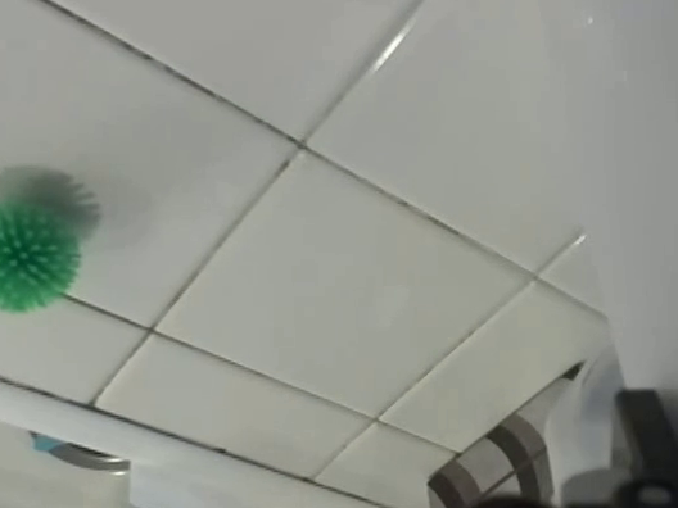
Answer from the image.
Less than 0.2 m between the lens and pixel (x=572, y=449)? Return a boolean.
false

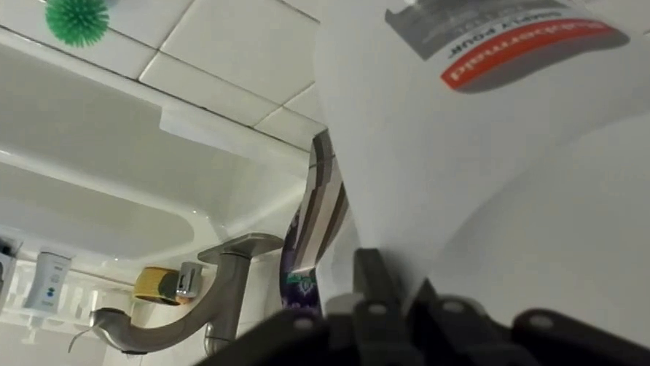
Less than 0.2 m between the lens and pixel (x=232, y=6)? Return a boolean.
false

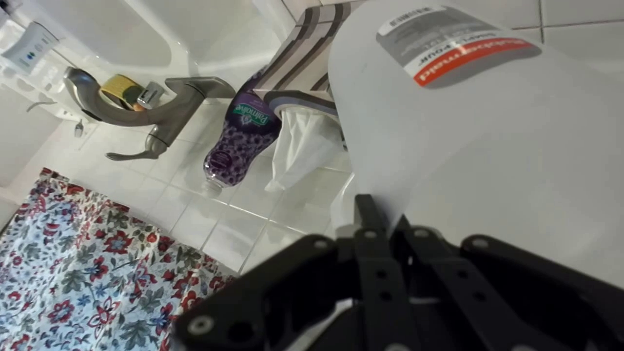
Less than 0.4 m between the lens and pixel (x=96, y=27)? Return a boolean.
false

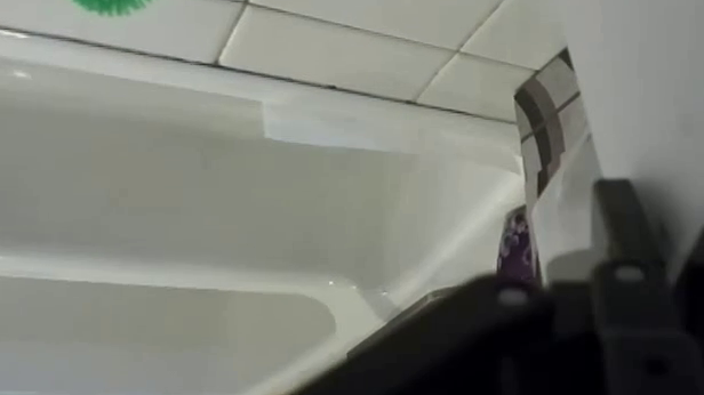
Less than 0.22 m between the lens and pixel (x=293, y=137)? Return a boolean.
false

